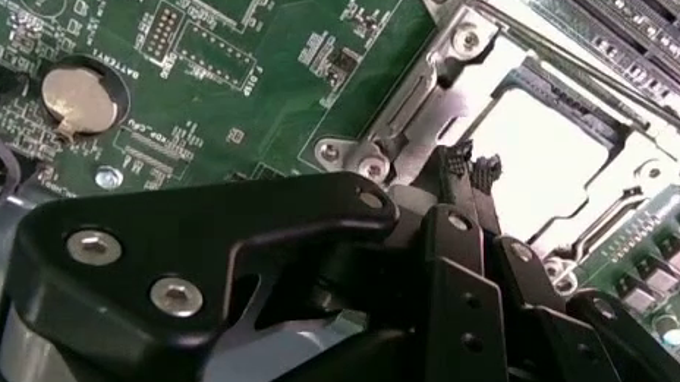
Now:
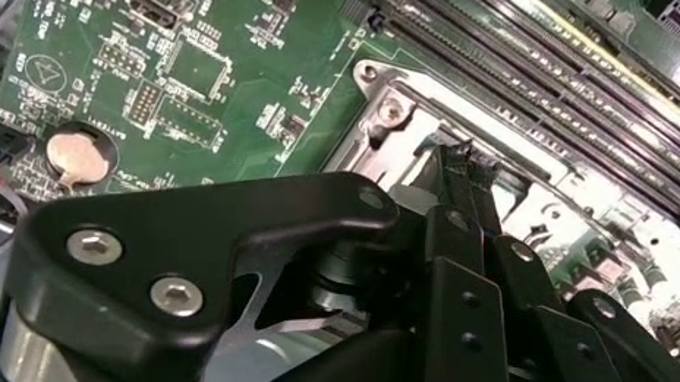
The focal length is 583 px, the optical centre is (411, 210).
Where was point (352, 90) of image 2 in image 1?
[419, 13]
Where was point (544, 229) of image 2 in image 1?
[637, 191]
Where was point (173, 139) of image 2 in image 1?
[196, 79]
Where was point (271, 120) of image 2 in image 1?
[317, 54]
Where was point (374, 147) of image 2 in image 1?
[444, 85]
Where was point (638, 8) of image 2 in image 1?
out of view
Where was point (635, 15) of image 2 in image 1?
out of view
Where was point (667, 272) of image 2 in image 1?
out of view
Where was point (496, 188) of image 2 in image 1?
[587, 138]
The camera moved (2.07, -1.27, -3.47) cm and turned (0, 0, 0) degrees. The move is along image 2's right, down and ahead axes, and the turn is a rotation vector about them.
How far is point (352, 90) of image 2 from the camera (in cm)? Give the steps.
Same point in image 1: (419, 13)
Lens distortion: small
With the camera's turn undone = (419, 13) rotated by (0, 0, 0) degrees = (419, 13)
Shift in y = 13 - 90 = -77 px
Pixels from centre = 13 - 210 = -197 px
Depth = (focal length · move down - pixels from centre · move ahead) / shift = (583 · (-1.27) - (-197) · (-3.47)) / (-77) = (-740.41 - 683.59) / (-77) = -1424 / (-77) = 18.5 cm
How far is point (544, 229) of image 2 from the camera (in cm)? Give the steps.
Same point in image 1: (637, 191)
Lens distortion: small
With the camera's turn undone = (637, 191) rotated by (0, 0, 0) degrees = (637, 191)
Shift in x = 637 - 544 = 93 px
Pixels from centre = 637 - 411 = 226 px
Depth = (focal length · move right - pixels from centre · move ahead) / shift = (583 · 2.07 - 226 · (-3.47)) / 93 = (1206.81 - (-784.22)) / 93 = 1991.03 / 93 = 21.4 cm
